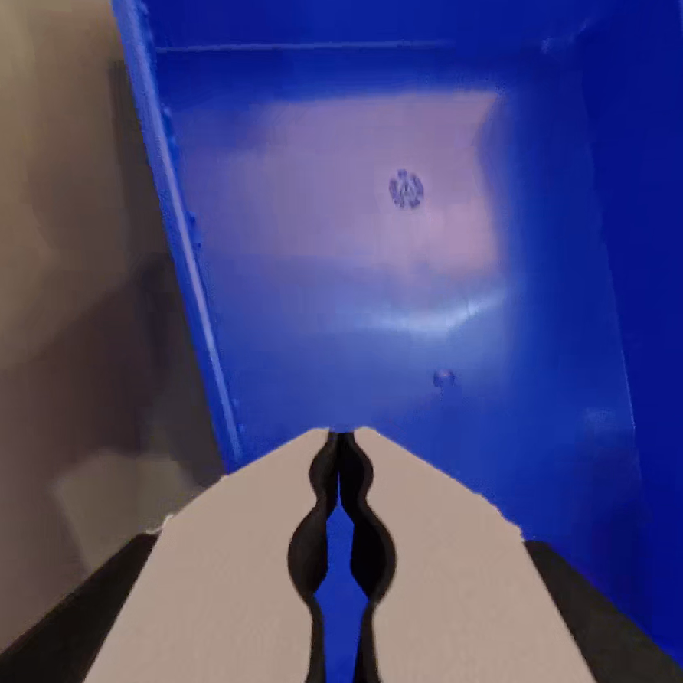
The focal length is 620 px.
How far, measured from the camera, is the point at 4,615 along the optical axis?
191mm

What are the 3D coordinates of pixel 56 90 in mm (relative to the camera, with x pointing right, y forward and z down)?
(-95, 230, -79)

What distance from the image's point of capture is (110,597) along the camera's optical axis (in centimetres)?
7.7

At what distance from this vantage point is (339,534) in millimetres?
226

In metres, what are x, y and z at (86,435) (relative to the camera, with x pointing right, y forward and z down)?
(-0.088, 0.211, 0.034)

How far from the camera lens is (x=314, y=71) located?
0.255 meters

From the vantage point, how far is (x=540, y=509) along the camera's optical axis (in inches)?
10.02

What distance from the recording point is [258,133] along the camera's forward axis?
0.798 ft

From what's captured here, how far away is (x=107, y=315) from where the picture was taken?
222 mm

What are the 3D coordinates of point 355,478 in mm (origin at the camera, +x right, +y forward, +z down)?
(3, 113, 26)

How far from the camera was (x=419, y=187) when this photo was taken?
0.855 ft

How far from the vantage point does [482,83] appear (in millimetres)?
279
